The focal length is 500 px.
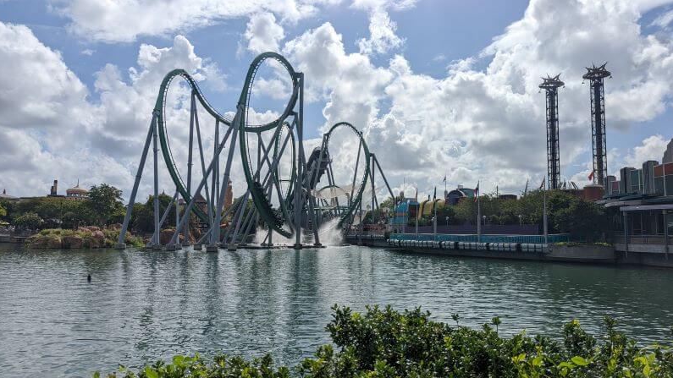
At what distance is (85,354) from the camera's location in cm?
1850

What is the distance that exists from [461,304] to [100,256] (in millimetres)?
54773

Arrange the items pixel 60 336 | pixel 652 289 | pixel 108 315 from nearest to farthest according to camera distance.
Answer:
pixel 60 336, pixel 108 315, pixel 652 289

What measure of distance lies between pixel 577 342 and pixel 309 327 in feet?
48.0

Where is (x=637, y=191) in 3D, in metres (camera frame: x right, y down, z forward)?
(45.71, 0.39, 75.41)

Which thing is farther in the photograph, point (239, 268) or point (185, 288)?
point (239, 268)

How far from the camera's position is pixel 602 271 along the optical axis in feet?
170

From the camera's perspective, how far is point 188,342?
20270 millimetres

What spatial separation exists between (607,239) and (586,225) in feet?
11.8

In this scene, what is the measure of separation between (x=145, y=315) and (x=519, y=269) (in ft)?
136

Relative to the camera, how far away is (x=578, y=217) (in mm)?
70088

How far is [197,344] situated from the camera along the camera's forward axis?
19990 millimetres

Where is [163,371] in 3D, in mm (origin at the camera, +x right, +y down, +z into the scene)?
(-2458, 2603, 7070)

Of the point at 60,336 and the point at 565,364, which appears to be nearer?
the point at 565,364

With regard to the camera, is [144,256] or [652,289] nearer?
[652,289]

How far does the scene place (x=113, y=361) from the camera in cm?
1772

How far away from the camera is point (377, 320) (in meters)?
11.9

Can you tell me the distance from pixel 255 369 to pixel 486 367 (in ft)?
15.3

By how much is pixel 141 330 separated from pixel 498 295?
22934mm

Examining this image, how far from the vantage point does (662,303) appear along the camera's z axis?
3126 centimetres

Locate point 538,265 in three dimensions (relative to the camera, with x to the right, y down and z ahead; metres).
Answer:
(23.70, 9.03, 58.23)

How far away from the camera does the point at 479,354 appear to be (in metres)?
9.69

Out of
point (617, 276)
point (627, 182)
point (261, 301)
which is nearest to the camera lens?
point (261, 301)
